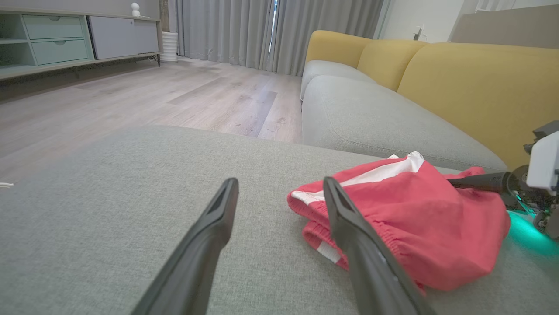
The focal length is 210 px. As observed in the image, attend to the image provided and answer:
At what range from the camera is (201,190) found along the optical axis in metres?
0.237

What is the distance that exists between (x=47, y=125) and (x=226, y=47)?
111.78 inches

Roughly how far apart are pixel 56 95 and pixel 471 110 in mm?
2298

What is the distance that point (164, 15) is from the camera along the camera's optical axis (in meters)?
2.569

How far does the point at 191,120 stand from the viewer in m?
1.310

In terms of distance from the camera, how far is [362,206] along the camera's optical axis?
0.671 feet

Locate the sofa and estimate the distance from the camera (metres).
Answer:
(371, 113), 0.683 metres

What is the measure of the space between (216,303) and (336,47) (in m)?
2.797

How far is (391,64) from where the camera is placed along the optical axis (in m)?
1.567

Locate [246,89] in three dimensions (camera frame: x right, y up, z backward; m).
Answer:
(-0.336, 0.785, -2.167)

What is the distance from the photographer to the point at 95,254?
16.1cm

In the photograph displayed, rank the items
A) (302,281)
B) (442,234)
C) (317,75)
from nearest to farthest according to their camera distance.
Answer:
(302,281)
(442,234)
(317,75)

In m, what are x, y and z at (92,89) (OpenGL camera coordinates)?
(-1.386, 0.580, -1.528)

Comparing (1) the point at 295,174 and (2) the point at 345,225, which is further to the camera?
(1) the point at 295,174

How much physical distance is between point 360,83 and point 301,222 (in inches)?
48.33

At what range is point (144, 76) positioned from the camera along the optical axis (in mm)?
2013

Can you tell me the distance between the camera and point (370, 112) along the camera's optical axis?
697 millimetres

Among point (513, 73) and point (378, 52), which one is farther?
point (378, 52)
